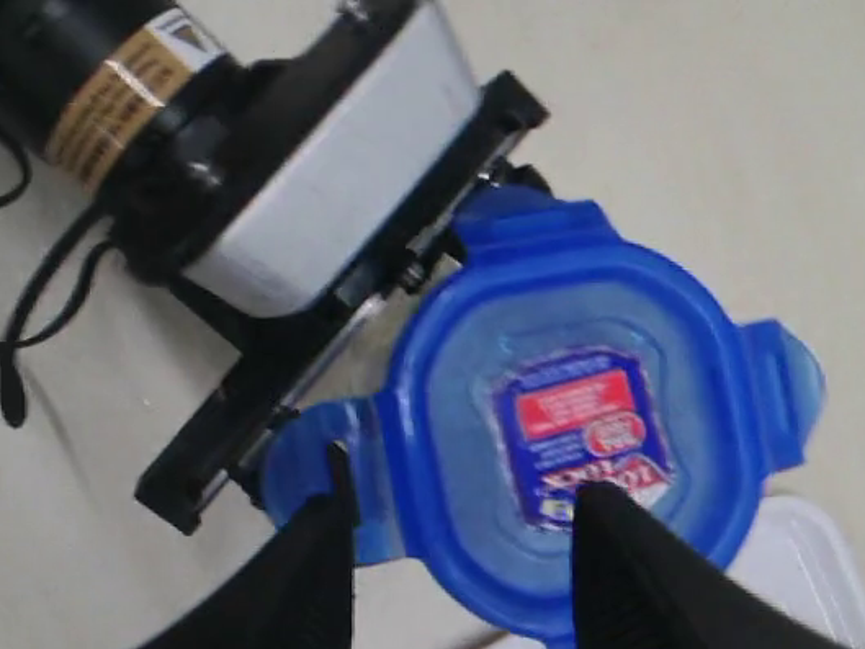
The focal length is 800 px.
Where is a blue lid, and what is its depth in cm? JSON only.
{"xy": [571, 360], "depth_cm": 17.5}
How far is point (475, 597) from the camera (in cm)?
16.6
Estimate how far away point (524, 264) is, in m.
0.17
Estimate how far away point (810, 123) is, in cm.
41.8
